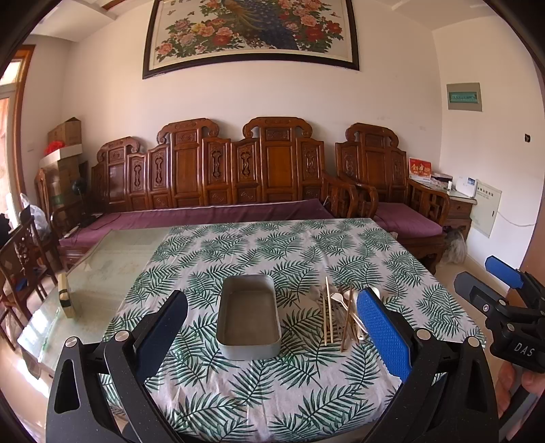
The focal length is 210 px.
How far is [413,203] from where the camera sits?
1.47m

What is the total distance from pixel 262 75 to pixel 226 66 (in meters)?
0.29

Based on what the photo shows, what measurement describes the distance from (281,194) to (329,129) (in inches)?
25.81

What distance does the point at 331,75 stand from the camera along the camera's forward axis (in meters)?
1.27

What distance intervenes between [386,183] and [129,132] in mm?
2233

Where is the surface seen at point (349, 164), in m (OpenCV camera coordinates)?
(0.607, -0.529, 1.511)

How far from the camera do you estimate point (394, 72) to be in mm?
1227

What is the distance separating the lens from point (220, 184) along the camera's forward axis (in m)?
1.49

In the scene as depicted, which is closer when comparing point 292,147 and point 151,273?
point 151,273

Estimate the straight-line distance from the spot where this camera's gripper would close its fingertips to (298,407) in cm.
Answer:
28.4

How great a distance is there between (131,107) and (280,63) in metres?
1.28

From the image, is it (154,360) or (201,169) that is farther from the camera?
(201,169)

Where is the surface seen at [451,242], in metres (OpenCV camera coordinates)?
(1.570, 0.090, 1.329)

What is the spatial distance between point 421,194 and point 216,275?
5.263 feet

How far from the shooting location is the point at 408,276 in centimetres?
55.0

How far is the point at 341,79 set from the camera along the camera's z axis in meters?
1.29

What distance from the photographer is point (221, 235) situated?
2.660 ft

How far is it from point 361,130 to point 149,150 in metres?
1.73

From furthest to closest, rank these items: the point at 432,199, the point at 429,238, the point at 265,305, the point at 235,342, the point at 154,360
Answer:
the point at 432,199 > the point at 429,238 > the point at 265,305 > the point at 235,342 > the point at 154,360

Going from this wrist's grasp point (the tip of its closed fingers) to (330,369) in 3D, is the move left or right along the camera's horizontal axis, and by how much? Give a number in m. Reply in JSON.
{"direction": "right", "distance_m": 0.109}

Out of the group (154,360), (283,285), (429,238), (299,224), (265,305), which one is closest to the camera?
(154,360)

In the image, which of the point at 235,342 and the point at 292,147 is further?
the point at 292,147

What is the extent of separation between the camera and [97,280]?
51.5cm

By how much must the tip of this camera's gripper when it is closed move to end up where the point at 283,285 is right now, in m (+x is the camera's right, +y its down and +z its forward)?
(0.030, 0.108, 0.421)

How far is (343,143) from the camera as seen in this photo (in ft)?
4.82

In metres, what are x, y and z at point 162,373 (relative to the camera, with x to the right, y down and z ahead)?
(-0.210, 0.271, 0.291)

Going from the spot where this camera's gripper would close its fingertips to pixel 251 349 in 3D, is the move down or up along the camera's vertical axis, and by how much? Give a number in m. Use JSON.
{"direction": "down", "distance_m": 0.170}
